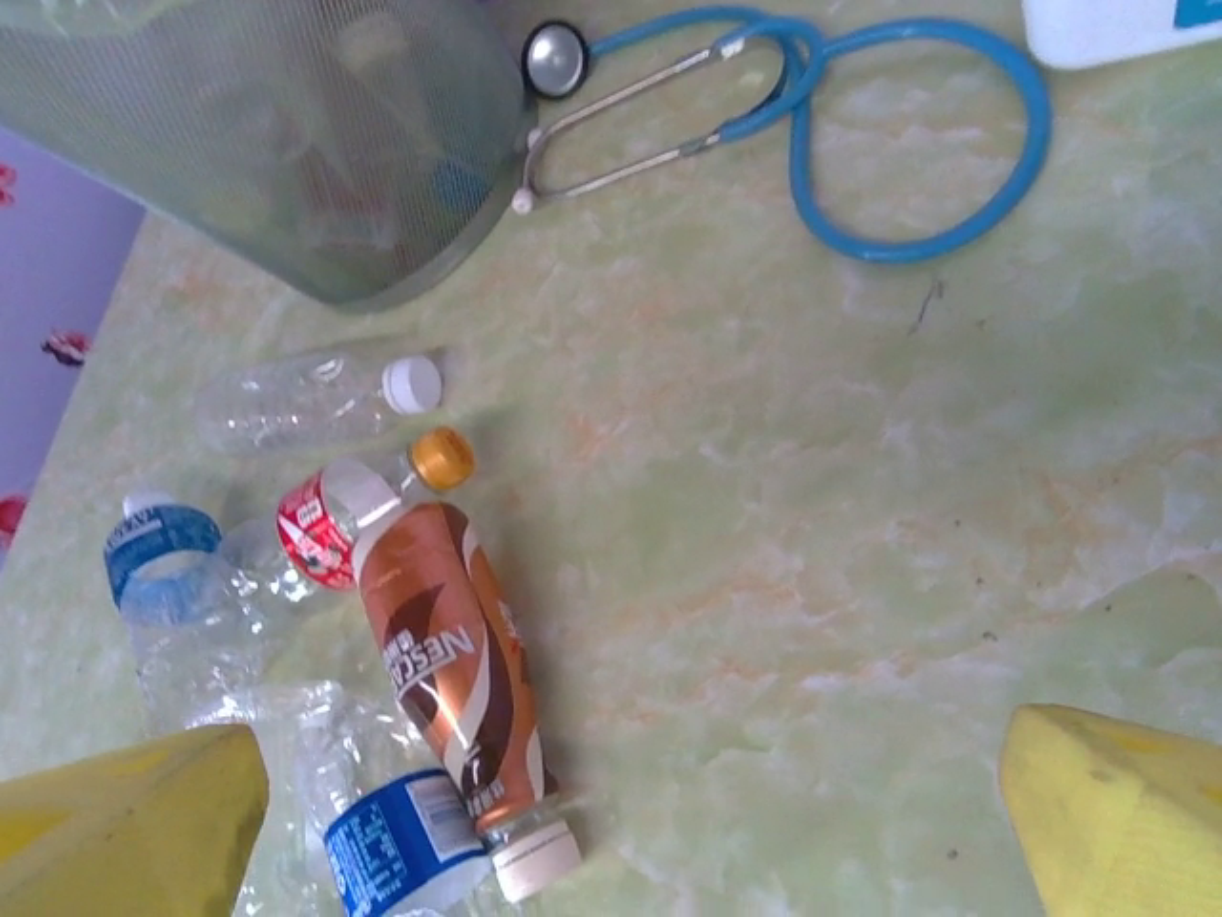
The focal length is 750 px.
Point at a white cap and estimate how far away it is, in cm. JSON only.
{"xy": [413, 377], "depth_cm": 41.0}
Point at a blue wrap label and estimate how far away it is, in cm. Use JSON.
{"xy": [405, 831], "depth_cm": 28.5}
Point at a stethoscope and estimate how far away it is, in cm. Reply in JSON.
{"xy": [558, 58], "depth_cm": 45.7}
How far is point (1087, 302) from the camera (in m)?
0.276
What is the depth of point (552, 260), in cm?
42.5
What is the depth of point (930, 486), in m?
0.282
